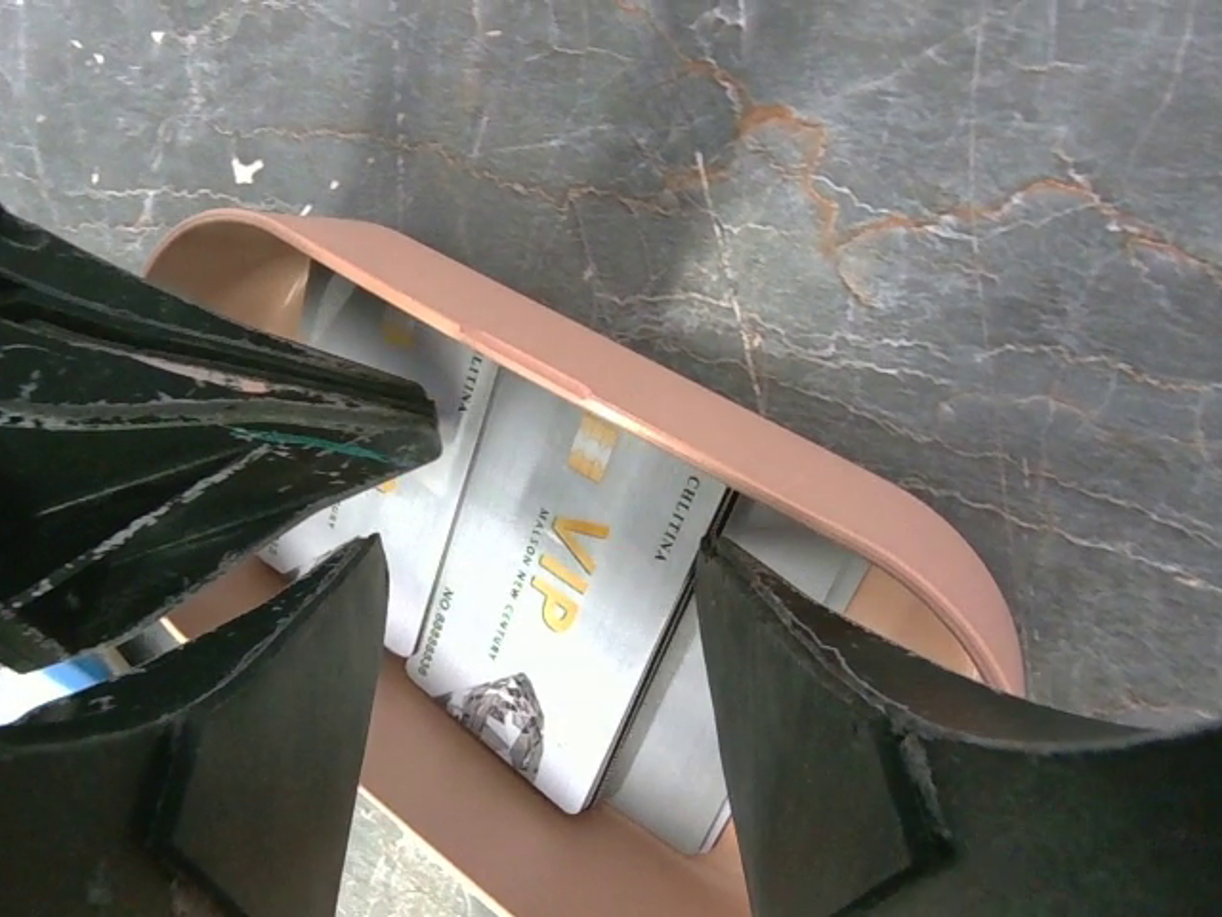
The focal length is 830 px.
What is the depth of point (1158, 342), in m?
0.125
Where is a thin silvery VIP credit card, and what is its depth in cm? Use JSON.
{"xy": [589, 511], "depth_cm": 16.3}
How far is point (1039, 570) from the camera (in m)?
0.139
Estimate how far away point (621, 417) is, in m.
0.127
